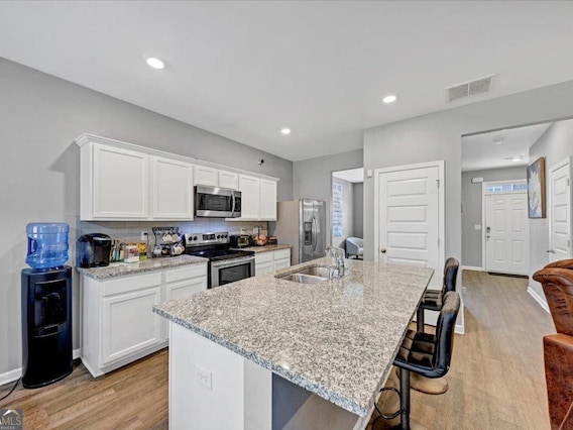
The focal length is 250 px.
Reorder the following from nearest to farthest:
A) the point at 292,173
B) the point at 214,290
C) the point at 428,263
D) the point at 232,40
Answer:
the point at 214,290 → the point at 232,40 → the point at 428,263 → the point at 292,173

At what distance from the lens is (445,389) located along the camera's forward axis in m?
1.65

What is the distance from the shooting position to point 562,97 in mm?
2585

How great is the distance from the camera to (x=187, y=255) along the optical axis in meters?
3.11

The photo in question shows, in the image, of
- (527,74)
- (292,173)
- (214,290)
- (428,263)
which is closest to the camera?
(214,290)

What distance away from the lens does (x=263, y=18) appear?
172cm

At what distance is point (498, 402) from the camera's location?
1875 mm

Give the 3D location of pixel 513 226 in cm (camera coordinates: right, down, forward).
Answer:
(564, 29, 622)

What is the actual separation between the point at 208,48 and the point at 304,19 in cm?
81

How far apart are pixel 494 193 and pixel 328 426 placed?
748 cm

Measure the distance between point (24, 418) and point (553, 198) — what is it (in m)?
6.42

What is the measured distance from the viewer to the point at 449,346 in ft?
3.92

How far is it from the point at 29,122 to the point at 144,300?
1.94m

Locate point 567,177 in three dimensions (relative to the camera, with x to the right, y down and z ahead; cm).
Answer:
(364, -49, 326)

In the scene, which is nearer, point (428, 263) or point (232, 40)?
point (232, 40)

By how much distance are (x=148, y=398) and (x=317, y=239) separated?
356 centimetres

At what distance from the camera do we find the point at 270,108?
309cm

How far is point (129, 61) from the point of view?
214 cm

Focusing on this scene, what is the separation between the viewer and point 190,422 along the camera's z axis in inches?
47.2

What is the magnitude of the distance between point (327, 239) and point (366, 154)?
2.03 meters

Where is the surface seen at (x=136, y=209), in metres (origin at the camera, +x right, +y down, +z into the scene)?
(-1.62, -0.06, 2.64)

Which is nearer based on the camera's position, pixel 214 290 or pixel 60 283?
pixel 214 290
